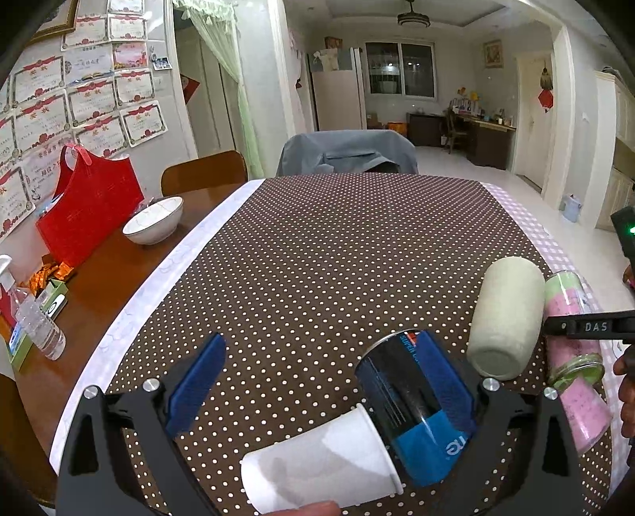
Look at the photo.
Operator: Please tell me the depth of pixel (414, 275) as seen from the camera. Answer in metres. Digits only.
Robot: 0.299
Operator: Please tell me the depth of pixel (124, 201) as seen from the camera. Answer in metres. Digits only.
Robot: 0.633
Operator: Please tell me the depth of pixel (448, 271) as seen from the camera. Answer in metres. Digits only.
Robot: 0.295
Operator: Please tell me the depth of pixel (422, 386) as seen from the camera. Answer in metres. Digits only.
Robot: 0.131
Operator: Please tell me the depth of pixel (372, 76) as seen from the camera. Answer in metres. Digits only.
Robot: 3.537
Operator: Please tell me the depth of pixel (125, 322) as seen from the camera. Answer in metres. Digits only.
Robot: 0.278
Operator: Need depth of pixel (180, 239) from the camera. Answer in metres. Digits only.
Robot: 0.457
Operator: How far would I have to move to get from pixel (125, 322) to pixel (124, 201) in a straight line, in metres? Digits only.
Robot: 0.613
